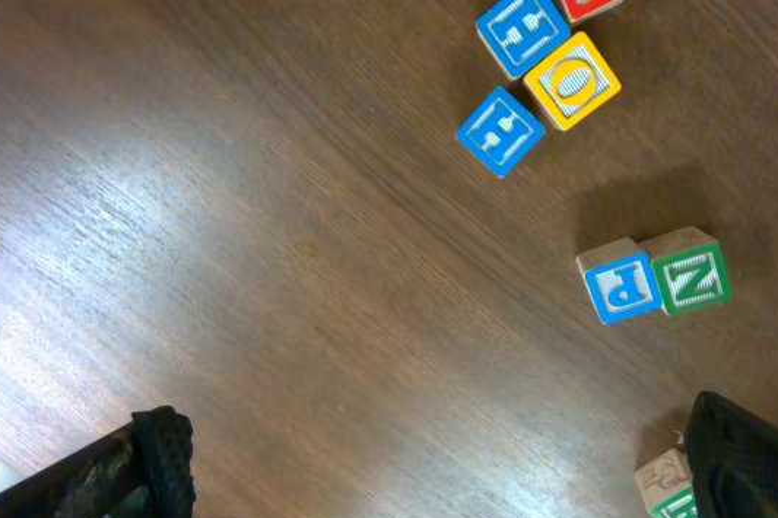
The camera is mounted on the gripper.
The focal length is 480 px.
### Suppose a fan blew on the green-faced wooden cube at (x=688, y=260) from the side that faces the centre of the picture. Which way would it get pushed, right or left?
Right.

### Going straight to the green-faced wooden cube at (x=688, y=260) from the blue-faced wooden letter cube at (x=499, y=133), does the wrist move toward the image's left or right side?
Right.

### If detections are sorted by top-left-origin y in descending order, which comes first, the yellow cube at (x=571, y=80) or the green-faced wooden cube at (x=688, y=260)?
The green-faced wooden cube.

